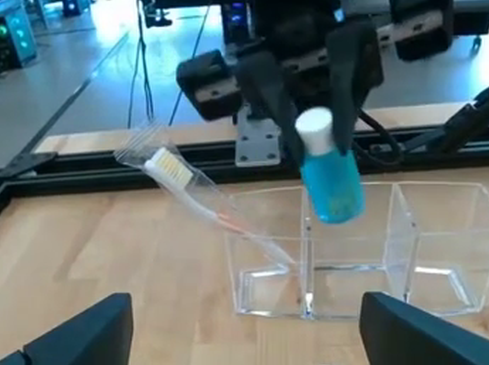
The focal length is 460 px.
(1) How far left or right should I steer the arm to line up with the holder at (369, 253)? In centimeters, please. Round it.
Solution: About 13 centimeters right.
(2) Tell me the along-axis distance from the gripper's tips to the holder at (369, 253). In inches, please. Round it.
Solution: That'd be 11 inches.
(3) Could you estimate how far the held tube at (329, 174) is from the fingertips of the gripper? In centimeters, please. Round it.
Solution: The held tube at (329, 174) is 20 centimeters away.
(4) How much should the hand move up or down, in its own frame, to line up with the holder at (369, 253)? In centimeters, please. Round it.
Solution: The gripper should go 10 centimeters down.
